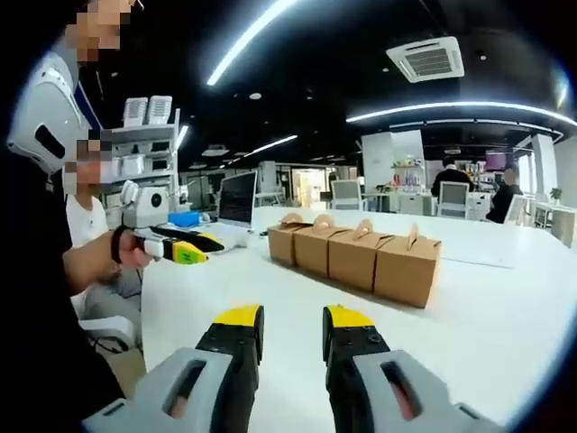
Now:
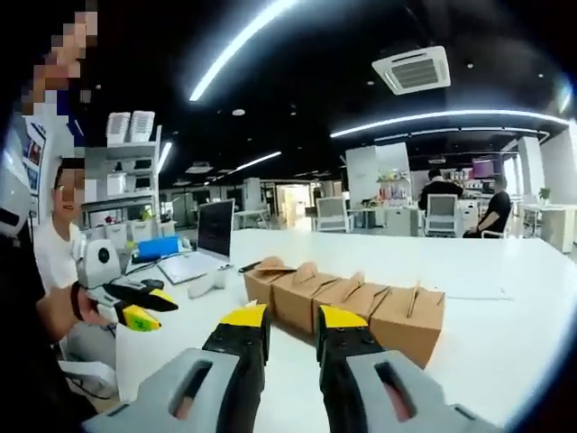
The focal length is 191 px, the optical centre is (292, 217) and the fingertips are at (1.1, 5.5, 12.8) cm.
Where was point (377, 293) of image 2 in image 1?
[383, 237]
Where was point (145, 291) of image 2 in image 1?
[193, 234]
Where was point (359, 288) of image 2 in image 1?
[368, 234]
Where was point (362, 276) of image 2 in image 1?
[370, 224]
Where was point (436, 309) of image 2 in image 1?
[433, 249]
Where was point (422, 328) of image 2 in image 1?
[420, 259]
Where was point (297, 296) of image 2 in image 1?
[315, 239]
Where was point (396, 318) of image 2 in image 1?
[397, 251]
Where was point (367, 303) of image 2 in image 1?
[374, 242]
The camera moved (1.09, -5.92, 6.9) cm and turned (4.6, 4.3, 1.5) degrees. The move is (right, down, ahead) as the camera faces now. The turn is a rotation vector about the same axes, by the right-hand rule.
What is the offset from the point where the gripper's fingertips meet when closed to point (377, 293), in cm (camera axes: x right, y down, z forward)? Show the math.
Same point in image 1: (383, 237)
Lens distortion: too large to triangulate
Depth: about 25.6 cm
Right of the camera: about 13.0 cm
Down from the camera: about 11.7 cm
Offset = (right, down, depth) - fingertips = (13.0, 11.7, 25.6) - (1.1, 5.5, 12.8) = (11.9, 6.2, 12.8) cm
Is that point where the fingertips would close? no
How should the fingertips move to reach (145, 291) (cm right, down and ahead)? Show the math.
Same point in image 1: (193, 234)
Lens distortion: too large to triangulate
Depth: about 20.1 cm
Right of the camera: about -21.6 cm
Down from the camera: about 10.9 cm
Offset = (right, down, depth) - fingertips = (-21.6, 10.9, 20.1) - (1.1, 5.5, 12.8) = (-22.7, 5.4, 7.3) cm
Is that point where the fingertips would close? no
